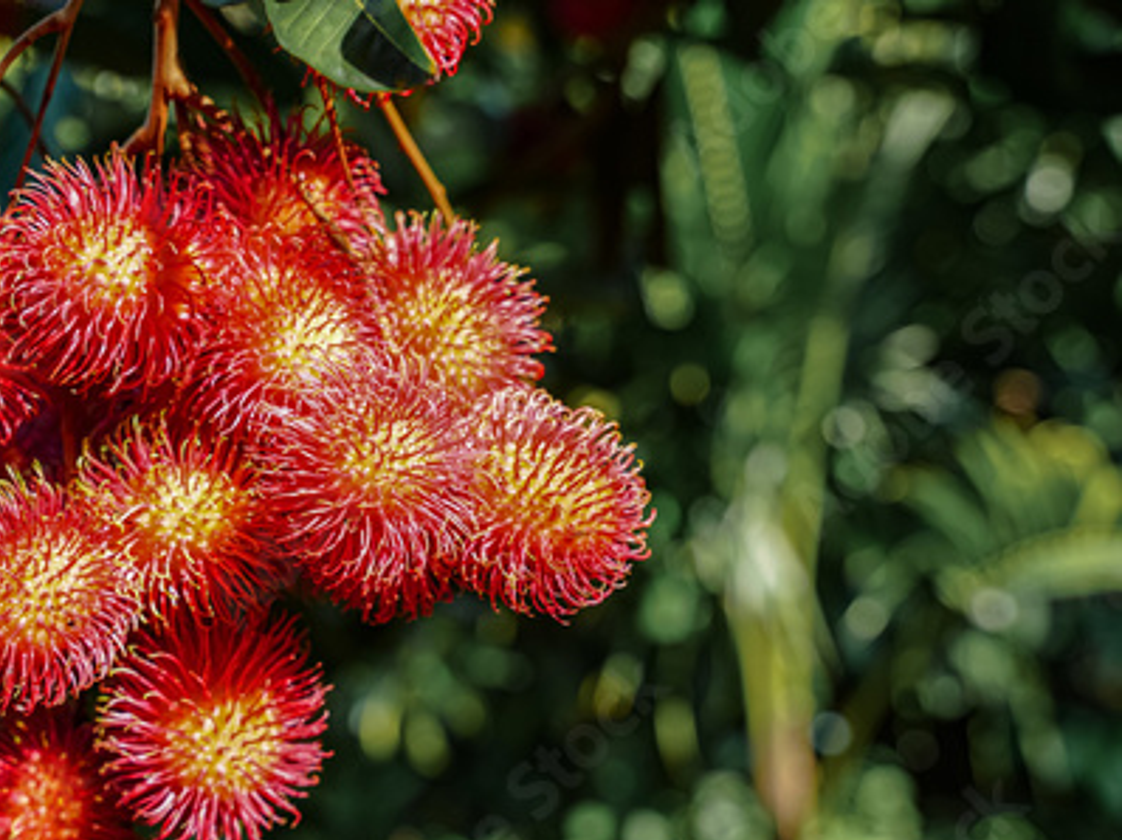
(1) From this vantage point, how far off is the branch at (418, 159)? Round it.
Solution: 40 centimeters
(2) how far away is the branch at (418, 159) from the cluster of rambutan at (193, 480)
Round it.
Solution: 9 centimeters
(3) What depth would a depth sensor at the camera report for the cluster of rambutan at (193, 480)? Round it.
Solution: 40 centimeters
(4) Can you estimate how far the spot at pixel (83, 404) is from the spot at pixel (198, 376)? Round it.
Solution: 3 centimeters
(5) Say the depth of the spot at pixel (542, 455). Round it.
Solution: 41 centimeters
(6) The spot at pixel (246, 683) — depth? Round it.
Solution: 41 centimeters
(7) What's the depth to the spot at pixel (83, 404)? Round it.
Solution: 42 centimeters
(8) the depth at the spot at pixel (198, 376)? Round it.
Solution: 40 centimeters
